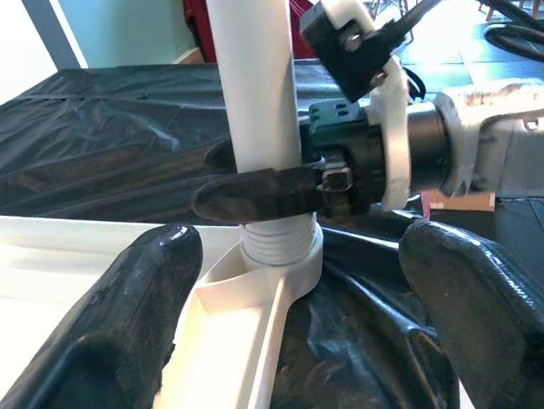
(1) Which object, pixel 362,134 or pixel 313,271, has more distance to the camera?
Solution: pixel 313,271
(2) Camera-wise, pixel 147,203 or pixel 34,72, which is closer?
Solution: Pixel 147,203 is closer.
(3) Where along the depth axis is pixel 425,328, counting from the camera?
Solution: Depth: 198 millimetres.
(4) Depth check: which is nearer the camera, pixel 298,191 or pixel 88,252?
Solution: Pixel 298,191 is closer to the camera.
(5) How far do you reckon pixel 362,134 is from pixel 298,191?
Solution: ~40 millimetres
